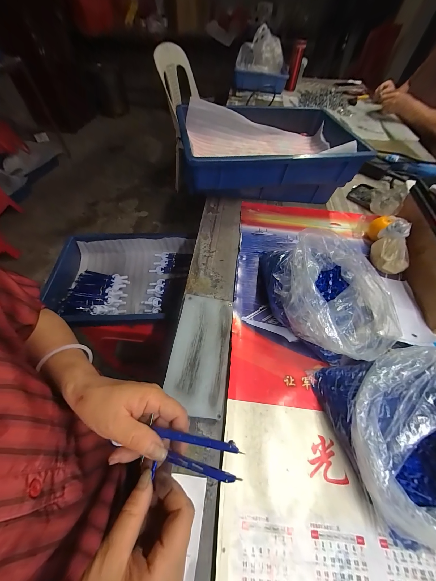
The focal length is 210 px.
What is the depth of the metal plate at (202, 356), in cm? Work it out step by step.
Endpoints: (206, 296), (190, 416)
True span ≈ 20.5 cm
Span in the image = √((206 − 190)² + (416 − 296)²) = 121 px
Depth = focal length × true span / span in the image = 210 × 20.5 / 121 = 35.6 cm
